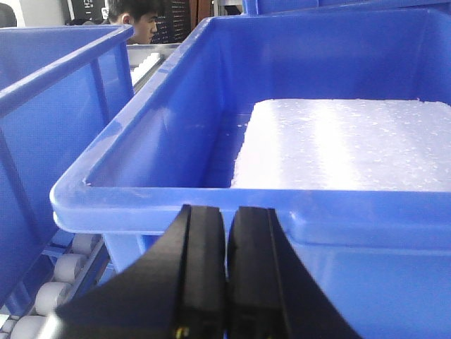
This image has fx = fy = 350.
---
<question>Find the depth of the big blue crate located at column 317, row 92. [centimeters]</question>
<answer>Around 57.7 cm</answer>
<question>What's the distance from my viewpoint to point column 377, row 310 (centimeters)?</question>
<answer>Around 15.5 cm</answer>
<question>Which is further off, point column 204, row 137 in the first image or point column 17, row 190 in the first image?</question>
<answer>Point column 204, row 137 in the first image</answer>
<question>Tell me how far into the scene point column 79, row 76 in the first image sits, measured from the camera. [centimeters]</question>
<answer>Around 40.8 cm</answer>
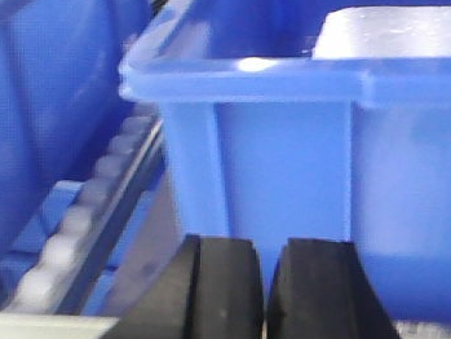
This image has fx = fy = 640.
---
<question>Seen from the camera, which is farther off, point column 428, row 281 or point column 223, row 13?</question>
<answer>Point column 223, row 13</answer>
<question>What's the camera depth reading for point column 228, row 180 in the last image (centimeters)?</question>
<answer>Around 33.9 cm</answer>
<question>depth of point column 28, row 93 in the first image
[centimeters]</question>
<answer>Around 30.1 cm</answer>
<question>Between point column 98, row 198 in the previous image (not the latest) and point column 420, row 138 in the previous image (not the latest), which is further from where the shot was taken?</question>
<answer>Point column 420, row 138 in the previous image (not the latest)</answer>
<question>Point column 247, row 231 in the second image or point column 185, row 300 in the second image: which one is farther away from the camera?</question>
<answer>Point column 247, row 231 in the second image</answer>
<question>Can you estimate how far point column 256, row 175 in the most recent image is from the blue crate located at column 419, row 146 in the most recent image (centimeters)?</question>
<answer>Around 8.4 cm</answer>
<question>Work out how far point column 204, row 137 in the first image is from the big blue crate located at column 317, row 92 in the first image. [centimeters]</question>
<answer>Around 23.3 cm</answer>
